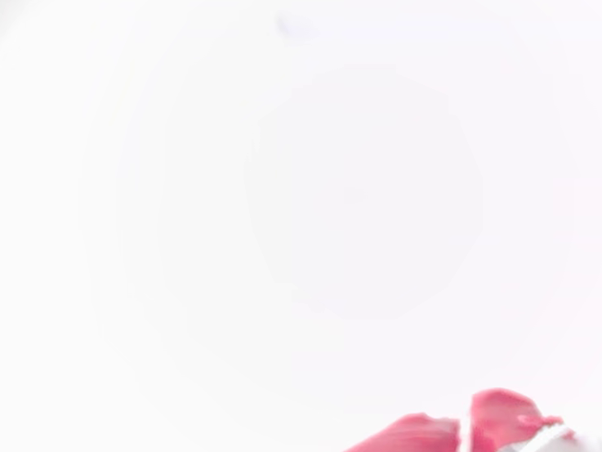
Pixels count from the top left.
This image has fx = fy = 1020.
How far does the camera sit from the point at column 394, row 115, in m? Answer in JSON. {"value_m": 0.278}
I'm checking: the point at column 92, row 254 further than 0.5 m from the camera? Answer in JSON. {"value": false}
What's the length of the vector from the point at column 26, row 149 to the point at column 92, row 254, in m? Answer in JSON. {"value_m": 0.038}
